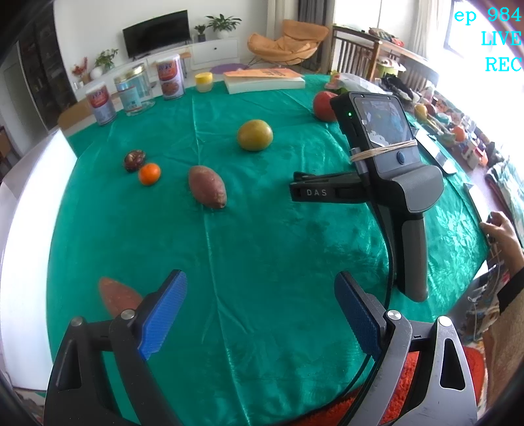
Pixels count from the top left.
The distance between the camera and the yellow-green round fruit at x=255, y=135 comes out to 27.9 centimeters.
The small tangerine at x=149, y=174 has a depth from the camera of 25.7 centimeters.
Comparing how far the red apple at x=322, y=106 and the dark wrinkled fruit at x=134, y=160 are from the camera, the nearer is the dark wrinkled fruit.
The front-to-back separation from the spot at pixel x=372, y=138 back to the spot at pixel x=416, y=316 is 2.5 centimeters.
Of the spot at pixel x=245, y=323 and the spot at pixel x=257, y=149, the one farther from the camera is the spot at pixel x=257, y=149.
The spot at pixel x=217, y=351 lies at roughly 15.8 centimeters from the camera.
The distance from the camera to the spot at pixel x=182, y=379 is 13.9 centimeters.
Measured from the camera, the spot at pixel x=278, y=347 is 16.1 centimeters away.
